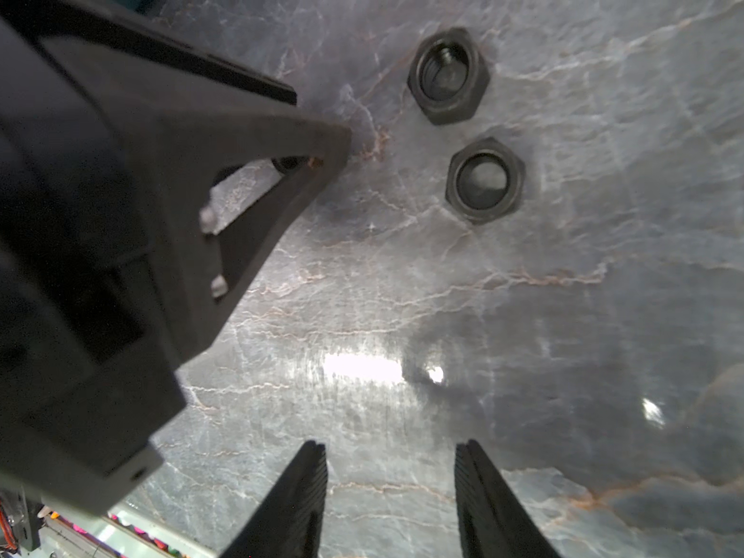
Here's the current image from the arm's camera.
How far across, left or right, is the black nut at (450,74) from the jaws, in centimeters? Return JSON. Count left as positive. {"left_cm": -1.8}
Tool frame: the black nut at (450,74)'s up/down offset from the tool axis, in centimeters? Return JSON. Positive means down. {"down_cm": -9.6}
I need the approach-axis distance from the fingertips to the black nut at (450,74). (Unit: centimeters) Return JSON. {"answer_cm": 5.0}
